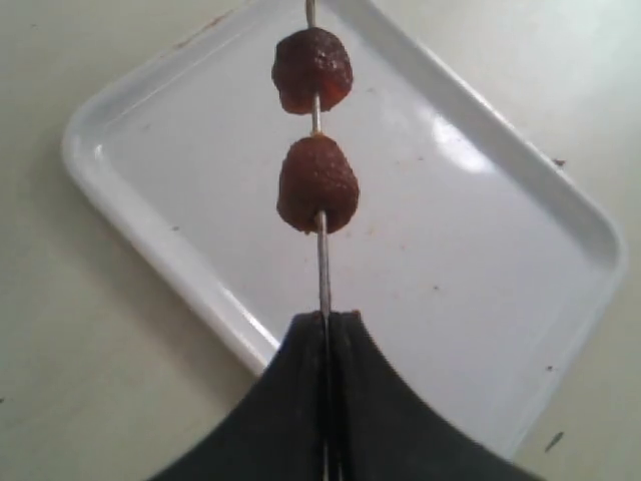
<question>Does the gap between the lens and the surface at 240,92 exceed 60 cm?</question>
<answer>no</answer>
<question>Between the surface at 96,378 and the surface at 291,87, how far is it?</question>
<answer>approx 15.6 cm</answer>
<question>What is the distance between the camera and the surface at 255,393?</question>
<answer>It's about 8.2 cm away.</answer>
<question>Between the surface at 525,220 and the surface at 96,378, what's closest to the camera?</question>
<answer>Looks like the surface at 96,378.</answer>
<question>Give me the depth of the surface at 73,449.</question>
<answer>Roughly 20.2 cm.</answer>
